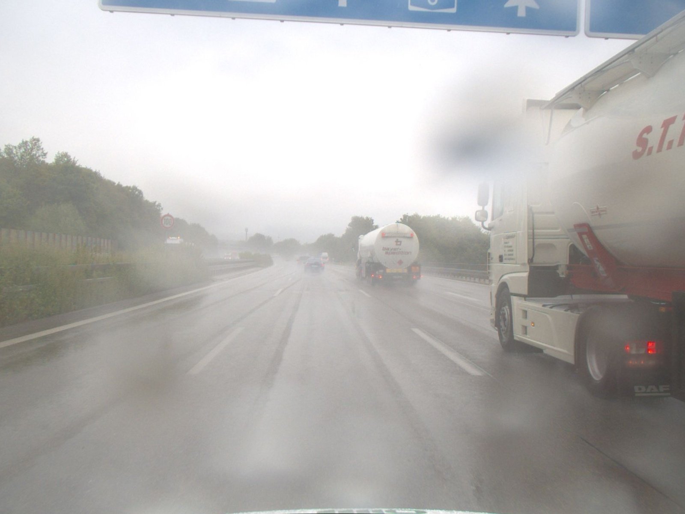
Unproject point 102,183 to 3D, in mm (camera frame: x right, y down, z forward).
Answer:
(-12071, -3502, 34630)

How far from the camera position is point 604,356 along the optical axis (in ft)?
25.1

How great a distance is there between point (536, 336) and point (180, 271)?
28004mm

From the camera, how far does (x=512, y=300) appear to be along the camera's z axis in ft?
37.5

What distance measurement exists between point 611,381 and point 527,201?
14.4ft

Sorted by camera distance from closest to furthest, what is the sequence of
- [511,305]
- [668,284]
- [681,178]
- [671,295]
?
[681,178], [671,295], [668,284], [511,305]

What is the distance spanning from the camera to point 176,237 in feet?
117

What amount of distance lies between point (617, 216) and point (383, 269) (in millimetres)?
28419

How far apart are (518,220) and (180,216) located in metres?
27.1

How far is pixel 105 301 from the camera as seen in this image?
20.4 m

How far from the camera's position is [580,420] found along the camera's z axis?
6.74 meters

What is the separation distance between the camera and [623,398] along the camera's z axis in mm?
6586

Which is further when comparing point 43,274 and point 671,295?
point 43,274

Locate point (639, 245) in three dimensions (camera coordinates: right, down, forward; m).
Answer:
(3.16, -0.12, 7.40)

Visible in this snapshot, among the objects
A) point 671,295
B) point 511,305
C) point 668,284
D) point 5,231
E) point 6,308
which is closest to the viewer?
point 671,295

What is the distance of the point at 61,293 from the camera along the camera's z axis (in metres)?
17.0

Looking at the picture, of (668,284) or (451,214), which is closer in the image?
(668,284)

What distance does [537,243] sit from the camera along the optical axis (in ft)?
33.2

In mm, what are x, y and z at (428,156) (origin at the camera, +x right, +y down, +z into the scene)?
(1857, -2059, 14889)

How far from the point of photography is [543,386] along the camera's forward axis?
321 inches

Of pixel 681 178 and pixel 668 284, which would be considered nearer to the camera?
pixel 681 178

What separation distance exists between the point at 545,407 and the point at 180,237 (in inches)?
1202

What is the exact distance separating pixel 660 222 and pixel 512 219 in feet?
15.5
